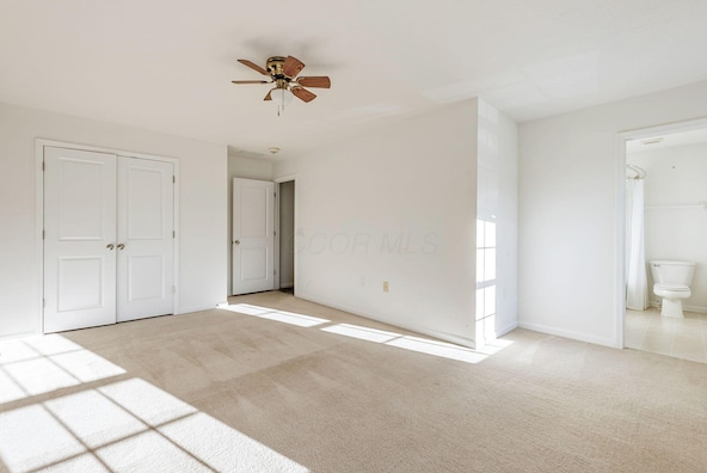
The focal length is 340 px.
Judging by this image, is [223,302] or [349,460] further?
[223,302]

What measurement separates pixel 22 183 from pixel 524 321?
19.5 feet

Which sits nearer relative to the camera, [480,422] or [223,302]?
[480,422]

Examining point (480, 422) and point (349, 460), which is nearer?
point (349, 460)

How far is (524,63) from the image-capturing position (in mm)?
2718

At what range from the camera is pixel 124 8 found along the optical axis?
84.5 inches

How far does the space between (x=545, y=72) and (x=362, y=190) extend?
8.23 feet

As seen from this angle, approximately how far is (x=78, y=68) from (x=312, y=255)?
12.0ft

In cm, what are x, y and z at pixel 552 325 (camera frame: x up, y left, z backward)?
(-103, -231, -389)

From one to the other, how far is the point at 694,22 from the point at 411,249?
286 cm

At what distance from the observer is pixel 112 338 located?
373 cm

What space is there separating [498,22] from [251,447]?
9.65 feet

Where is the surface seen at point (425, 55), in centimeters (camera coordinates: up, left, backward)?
(138, -55, -262)

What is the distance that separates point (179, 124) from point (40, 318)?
8.92 ft

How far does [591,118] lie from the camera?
3.62 metres

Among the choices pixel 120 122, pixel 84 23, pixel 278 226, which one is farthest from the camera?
pixel 278 226

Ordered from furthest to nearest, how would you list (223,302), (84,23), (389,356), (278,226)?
(278,226) > (223,302) > (389,356) > (84,23)

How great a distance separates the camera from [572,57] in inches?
103

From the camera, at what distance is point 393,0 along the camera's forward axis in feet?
6.63

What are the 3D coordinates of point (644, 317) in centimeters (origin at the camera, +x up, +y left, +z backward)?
(-111, -400, -458)

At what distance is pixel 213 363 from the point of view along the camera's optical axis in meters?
3.02

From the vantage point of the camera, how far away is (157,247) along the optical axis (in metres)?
4.69

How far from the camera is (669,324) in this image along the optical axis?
13.8ft
